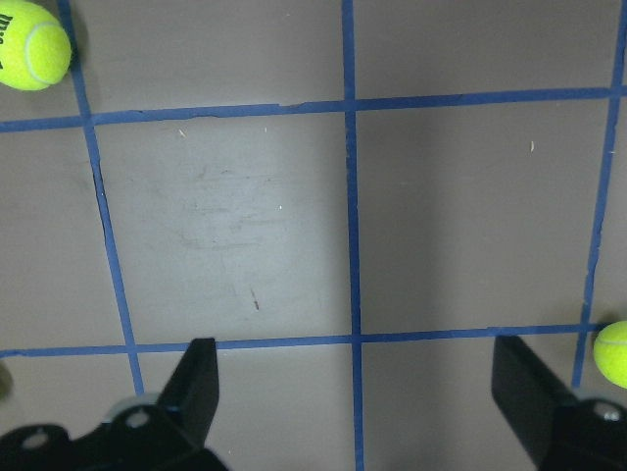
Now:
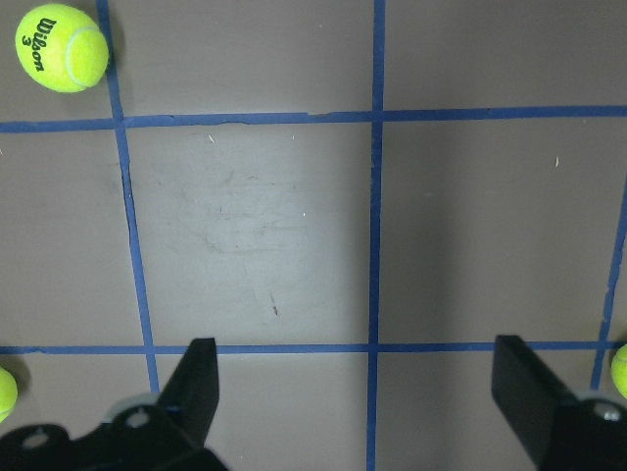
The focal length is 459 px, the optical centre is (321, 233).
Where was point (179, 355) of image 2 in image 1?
[165, 353]
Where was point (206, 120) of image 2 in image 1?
[176, 114]
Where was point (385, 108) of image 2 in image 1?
[357, 97]
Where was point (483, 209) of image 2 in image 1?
[461, 196]
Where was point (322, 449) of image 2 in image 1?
[310, 441]
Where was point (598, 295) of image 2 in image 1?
[578, 278]
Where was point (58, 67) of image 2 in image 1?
[18, 64]
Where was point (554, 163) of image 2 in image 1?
[529, 147]
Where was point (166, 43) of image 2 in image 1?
[130, 37]
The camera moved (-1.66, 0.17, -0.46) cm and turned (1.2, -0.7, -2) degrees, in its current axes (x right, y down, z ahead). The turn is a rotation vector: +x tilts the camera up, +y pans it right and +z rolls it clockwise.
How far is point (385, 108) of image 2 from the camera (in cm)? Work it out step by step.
Same point in image 1: (357, 97)
Lens distortion: small
Corrected for the turn = (357, 97) rotated by (-1.2, 0.7, 2) degrees = (367, 109)
Parallax in x = 367 − 385 = -18 px
Pixels from centre = 367 − 321 = 46 px
Depth = (focal length × move right − pixels from centre × move ahead) / parallax = (459 × (-1.66) − 46 × (-0.46)) / (-18) = (-761.94 − (-21.16)) / (-18) = -740.78 / (-18) = 41.2 cm
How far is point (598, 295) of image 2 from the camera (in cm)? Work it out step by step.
Same point in image 1: (578, 278)
Lens distortion: small
Corrected for the turn = (578, 278) rotated by (-1.2, 0.7, 2) degrees = (584, 297)
Parallax in x = 584 − 598 = -14 px
Pixels from centre = 584 − 321 = 263 px
Depth = (focal length × move right − pixels from centre × move ahead) / parallax = (459 × (-1.66) − 263 × (-0.46)) / (-14) = (-761.94 − (-120.98)) / (-14) = -640.96 / (-14) = 45.8 cm
